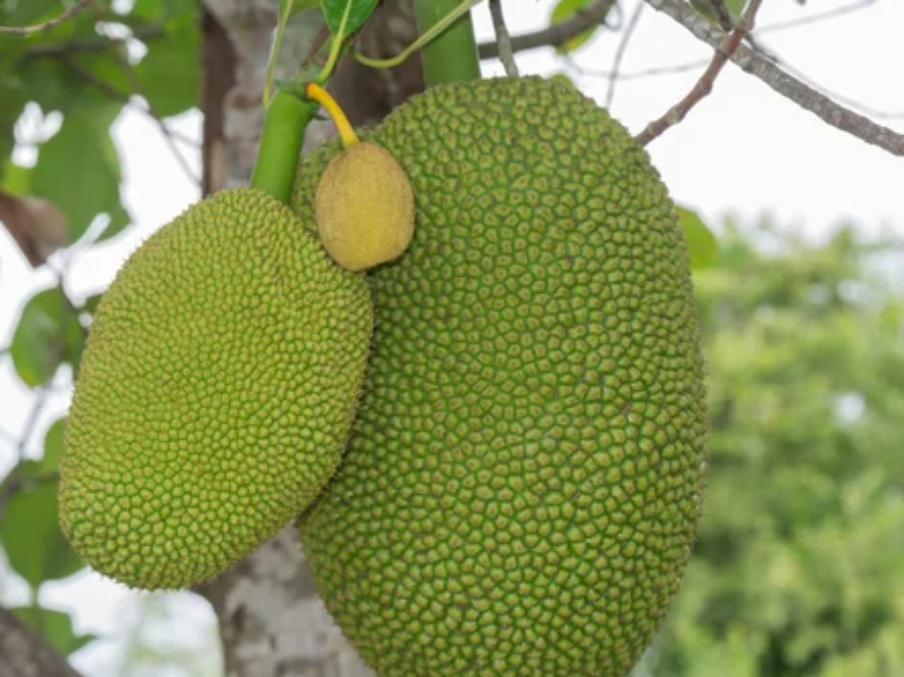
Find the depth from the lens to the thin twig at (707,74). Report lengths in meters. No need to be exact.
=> 1.29
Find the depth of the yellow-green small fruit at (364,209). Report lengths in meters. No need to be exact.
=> 1.28
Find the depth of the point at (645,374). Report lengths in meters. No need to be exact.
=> 1.34
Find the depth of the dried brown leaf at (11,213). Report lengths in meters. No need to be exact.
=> 1.90
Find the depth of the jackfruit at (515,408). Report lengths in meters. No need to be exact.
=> 1.32
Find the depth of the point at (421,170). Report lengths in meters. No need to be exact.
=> 1.36
